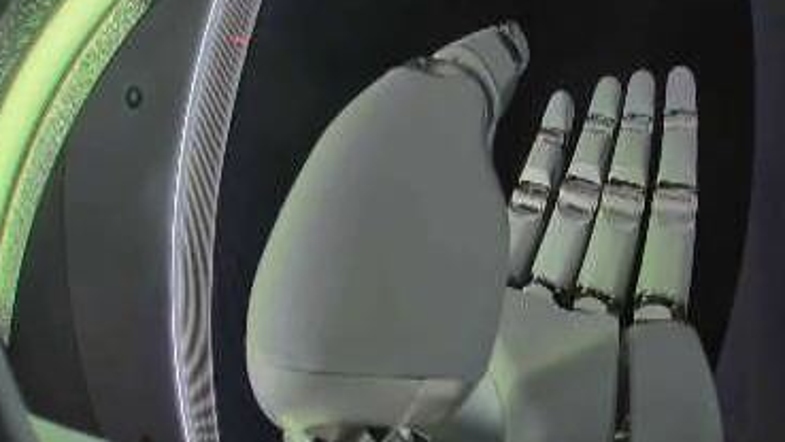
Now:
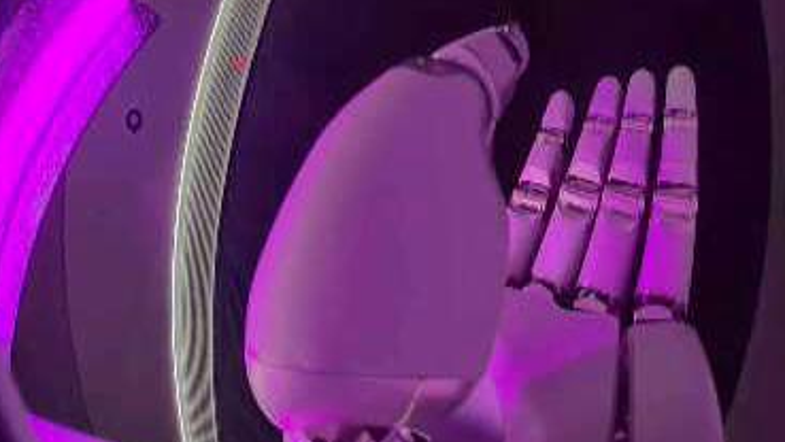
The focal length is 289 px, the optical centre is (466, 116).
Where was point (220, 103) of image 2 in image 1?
[217, 81]
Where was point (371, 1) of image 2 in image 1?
out of view
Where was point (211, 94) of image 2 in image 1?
[208, 73]
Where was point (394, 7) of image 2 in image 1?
out of view
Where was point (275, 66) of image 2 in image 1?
[273, 45]
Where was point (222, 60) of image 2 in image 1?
[220, 39]
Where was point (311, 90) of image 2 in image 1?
[310, 68]
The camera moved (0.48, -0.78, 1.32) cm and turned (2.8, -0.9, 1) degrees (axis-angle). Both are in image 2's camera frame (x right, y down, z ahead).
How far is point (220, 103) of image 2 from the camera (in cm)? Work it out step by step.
In image 1: (217, 81)
Lens distortion: too large to triangulate
Estimated depth ≈ 94.5 cm
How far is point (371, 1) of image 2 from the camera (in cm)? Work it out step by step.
In image 1: out of view, so can't triangulate
Estimated depth ≈ 88.0 cm
